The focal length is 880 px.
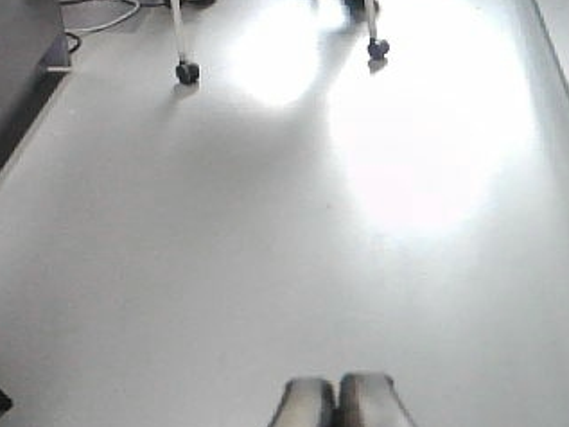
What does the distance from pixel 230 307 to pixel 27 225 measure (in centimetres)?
48.9

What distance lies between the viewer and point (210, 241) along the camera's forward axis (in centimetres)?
170.6

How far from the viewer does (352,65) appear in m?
2.31

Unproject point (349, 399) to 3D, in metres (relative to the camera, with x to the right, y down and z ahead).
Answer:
(0.008, 0.023, 0.108)

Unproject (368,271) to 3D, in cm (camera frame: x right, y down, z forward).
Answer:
(15.3, 10.7, 160.5)

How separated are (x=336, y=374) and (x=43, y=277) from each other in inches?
23.04

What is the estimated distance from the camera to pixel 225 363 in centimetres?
143.3

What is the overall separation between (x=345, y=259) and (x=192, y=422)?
453 mm

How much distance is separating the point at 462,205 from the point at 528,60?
2.349ft

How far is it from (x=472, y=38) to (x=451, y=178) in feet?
2.40

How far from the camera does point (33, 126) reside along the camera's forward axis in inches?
82.80

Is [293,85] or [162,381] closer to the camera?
[162,381]

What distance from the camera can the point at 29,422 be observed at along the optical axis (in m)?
1.35

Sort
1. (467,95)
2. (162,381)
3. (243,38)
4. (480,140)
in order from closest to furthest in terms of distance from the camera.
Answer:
(162,381) → (480,140) → (467,95) → (243,38)

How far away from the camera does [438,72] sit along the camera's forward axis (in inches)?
88.99

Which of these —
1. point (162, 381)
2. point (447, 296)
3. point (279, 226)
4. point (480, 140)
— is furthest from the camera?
point (480, 140)

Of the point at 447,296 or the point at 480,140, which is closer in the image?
the point at 447,296

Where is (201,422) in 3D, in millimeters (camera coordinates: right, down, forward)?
(-122, 310, 1332)

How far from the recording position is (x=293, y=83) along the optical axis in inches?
88.33

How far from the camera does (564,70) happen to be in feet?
6.97

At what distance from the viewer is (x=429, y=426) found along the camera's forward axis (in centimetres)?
130.0

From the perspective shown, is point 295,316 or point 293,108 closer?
point 295,316

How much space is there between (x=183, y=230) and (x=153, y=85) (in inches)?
25.54
